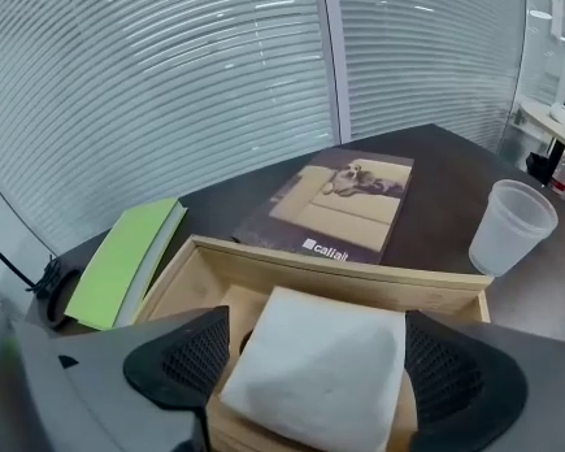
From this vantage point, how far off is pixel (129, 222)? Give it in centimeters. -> 32.0 cm
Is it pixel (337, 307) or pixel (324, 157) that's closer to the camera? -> pixel (337, 307)
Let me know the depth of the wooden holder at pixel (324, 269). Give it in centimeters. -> 11.6 cm
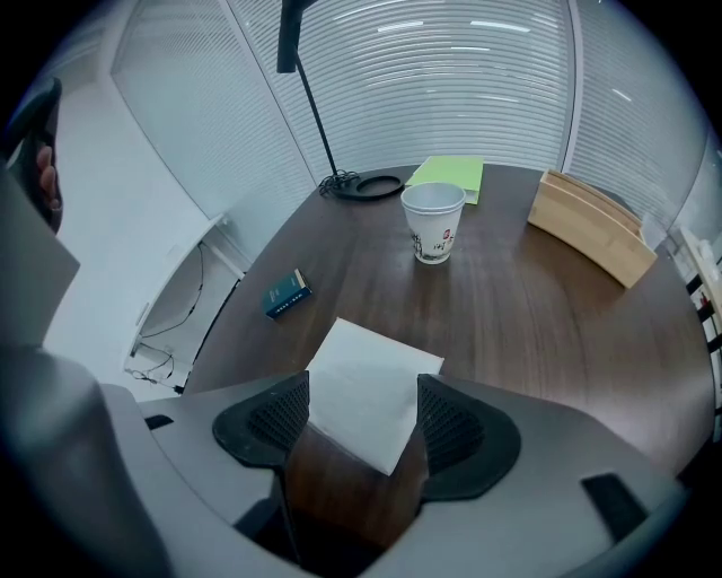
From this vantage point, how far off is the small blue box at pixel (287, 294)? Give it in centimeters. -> 24.8 cm
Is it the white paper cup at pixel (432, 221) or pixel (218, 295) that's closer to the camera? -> the white paper cup at pixel (432, 221)
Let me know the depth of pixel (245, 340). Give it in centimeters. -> 24.3 cm
